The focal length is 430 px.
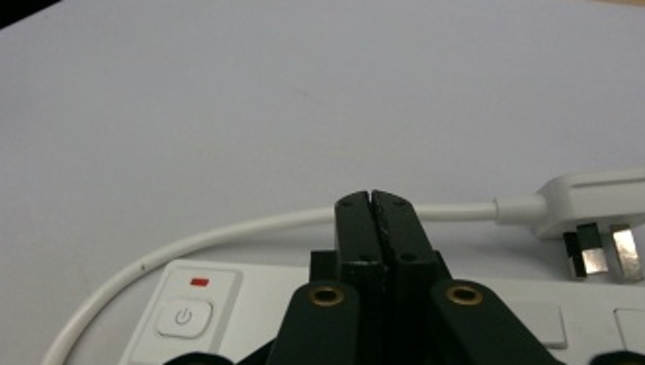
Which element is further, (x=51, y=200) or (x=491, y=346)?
(x=51, y=200)

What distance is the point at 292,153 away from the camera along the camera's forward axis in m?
0.231

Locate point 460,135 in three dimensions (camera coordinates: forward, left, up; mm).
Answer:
(219, -71, 24)

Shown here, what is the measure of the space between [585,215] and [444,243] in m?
0.054

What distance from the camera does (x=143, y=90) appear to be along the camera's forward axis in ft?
1.005

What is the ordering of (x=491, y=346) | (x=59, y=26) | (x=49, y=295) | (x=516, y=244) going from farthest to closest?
(x=59, y=26)
(x=49, y=295)
(x=516, y=244)
(x=491, y=346)

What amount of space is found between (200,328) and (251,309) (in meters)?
0.017

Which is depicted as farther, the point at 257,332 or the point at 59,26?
the point at 59,26

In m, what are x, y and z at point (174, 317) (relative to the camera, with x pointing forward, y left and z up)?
(0.140, 0.049, -0.045)

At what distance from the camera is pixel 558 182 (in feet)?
0.472

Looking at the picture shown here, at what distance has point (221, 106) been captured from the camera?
0.905ft

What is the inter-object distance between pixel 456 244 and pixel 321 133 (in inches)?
3.98

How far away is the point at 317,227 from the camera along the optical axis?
0.192 meters

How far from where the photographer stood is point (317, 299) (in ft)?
0.230

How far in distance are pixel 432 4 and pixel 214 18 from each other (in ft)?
0.608

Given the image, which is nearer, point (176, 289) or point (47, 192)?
point (176, 289)

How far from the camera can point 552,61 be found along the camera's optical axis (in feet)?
0.825

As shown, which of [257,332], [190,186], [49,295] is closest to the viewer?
[257,332]

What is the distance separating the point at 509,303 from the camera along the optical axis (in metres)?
0.126

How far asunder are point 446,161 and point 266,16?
0.229 meters

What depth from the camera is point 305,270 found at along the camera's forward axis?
0.481 feet

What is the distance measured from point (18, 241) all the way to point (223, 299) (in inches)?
5.67

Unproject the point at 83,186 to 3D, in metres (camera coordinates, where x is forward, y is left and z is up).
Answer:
(0.241, 0.134, -0.002)
